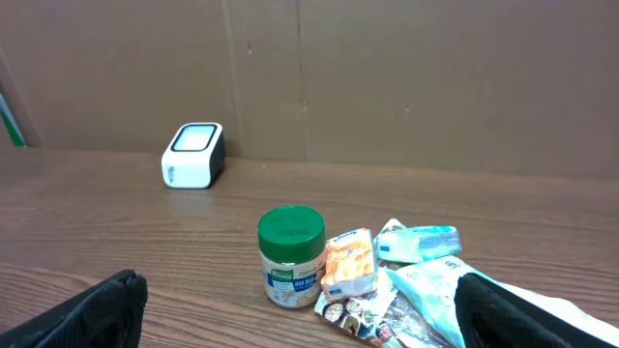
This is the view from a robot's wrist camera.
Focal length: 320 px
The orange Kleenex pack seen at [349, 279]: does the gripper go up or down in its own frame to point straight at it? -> Down
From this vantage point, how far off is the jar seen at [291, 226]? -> Around 299 mm
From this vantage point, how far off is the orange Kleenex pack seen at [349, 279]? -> Around 282 mm
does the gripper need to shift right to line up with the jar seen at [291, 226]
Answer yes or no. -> No
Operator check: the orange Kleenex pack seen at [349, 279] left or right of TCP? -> Right
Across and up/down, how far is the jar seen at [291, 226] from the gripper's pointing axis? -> 16 mm left, then 100 mm down
